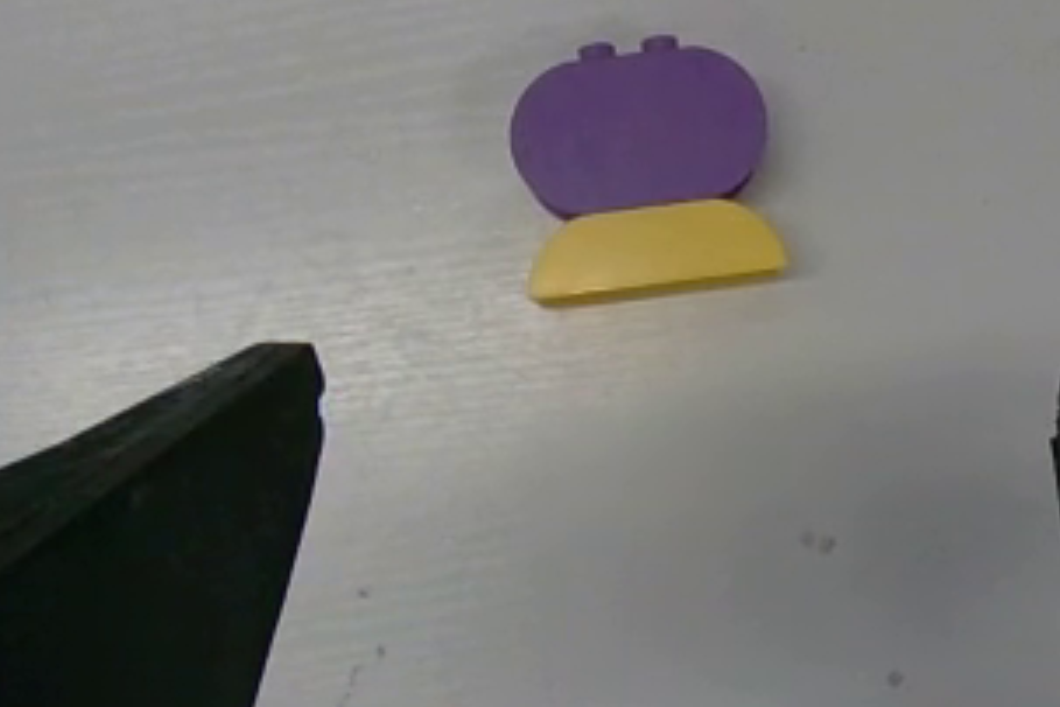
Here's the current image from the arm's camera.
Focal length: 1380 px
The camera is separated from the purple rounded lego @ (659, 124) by 33.8 cm.
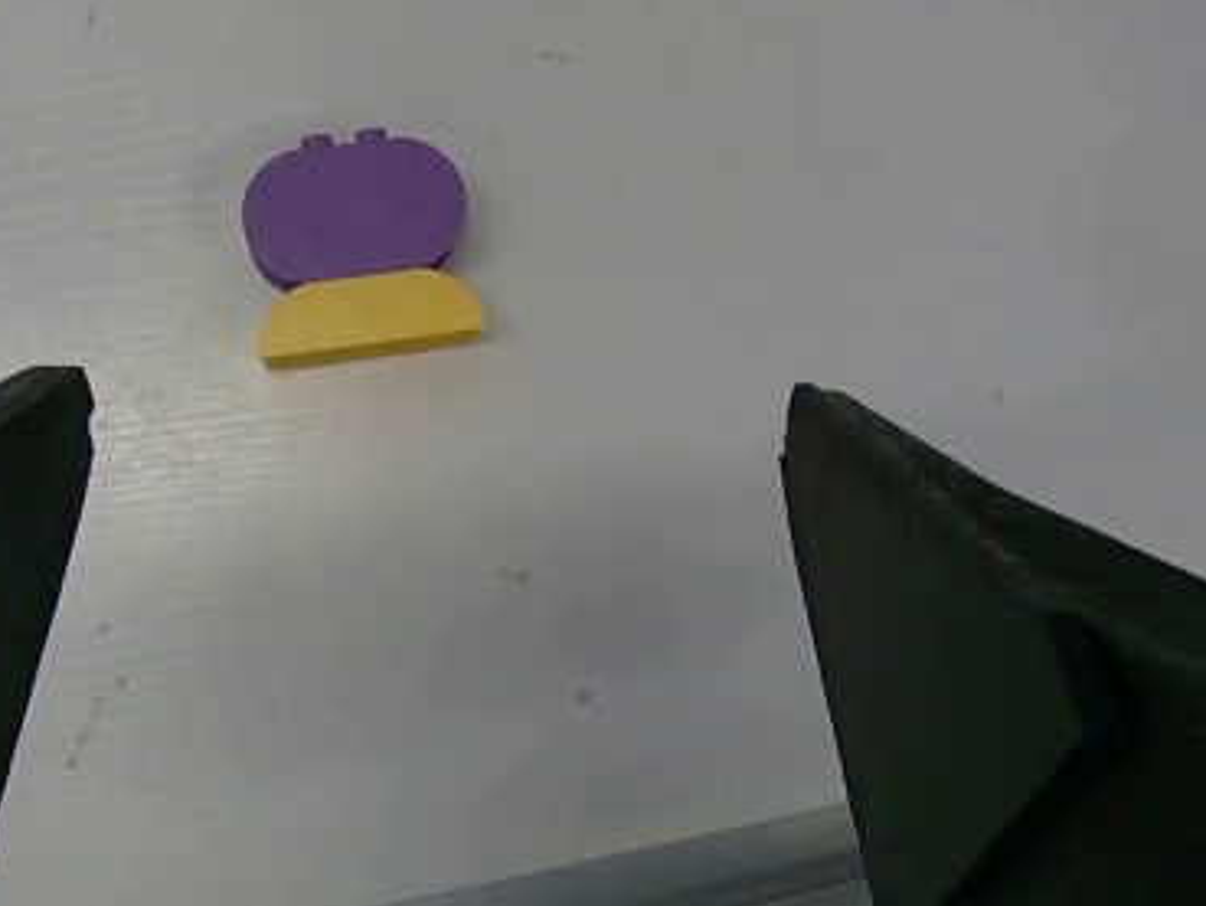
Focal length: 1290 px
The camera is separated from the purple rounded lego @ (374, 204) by 36.1 cm.
